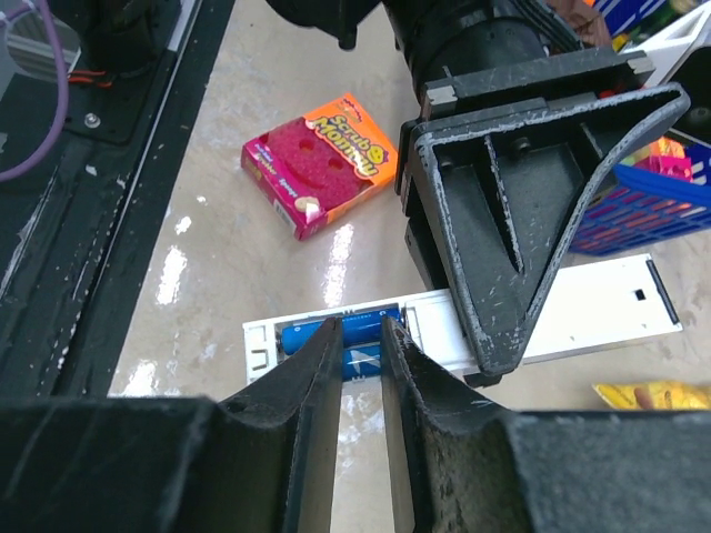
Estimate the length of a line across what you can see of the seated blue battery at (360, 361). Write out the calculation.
Actual size ≈ 1.0 cm
Endpoints: (358, 346), (363, 377)
Size in pixels = sqrt((363 - 358)^2 + (377 - 346)^2) = 31 px
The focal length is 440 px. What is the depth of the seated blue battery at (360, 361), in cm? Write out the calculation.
Depth = focal length * actual size / size in pixels = 440 * 1.0 / 31 = 14.2 cm
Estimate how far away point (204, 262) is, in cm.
42.0
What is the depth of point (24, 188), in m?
0.390
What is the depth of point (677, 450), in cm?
3.2
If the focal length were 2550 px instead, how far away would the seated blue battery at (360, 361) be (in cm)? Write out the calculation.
Depth = focal length * actual size / size in pixels = 2550 * 1.0 / 31 = 82.3 cm
